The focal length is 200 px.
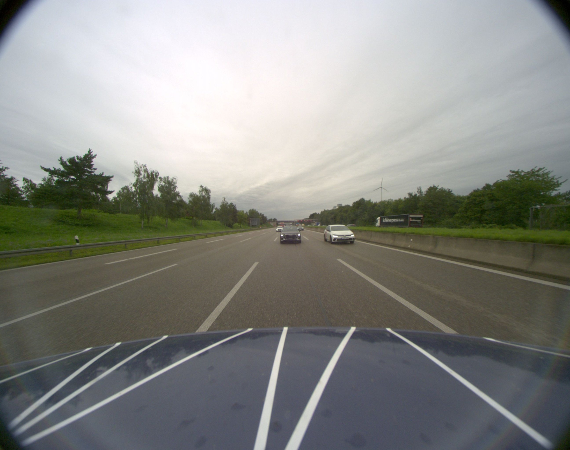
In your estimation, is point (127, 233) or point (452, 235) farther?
point (127, 233)

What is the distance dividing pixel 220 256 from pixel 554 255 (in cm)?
1238

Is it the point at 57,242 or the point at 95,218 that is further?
the point at 95,218

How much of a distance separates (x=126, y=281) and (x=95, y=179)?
28.7 meters

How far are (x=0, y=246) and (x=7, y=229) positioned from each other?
8.58 metres

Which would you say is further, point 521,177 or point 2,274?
point 521,177

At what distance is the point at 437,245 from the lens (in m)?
8.86

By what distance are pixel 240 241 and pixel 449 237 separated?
18525mm

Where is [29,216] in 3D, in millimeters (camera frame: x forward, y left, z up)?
(22820, 29253, 1199)

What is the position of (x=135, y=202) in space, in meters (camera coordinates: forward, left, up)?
(33.44, 25.23, 4.08)

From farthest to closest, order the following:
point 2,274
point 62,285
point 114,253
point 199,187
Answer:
1. point 199,187
2. point 114,253
3. point 2,274
4. point 62,285

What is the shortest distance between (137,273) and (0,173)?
178 feet

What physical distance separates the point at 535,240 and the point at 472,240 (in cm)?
147

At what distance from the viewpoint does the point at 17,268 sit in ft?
30.1

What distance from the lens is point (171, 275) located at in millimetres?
7291

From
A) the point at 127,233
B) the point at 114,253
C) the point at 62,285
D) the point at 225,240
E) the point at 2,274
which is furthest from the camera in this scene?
the point at 127,233

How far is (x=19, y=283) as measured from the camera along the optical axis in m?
6.73

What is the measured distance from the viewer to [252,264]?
8727 millimetres

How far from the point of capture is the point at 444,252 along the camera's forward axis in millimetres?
8386

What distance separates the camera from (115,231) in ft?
91.7

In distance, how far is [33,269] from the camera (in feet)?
30.2

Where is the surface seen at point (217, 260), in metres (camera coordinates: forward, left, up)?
(10.07, 3.45, -1.67)

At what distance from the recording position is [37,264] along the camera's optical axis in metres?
10.1
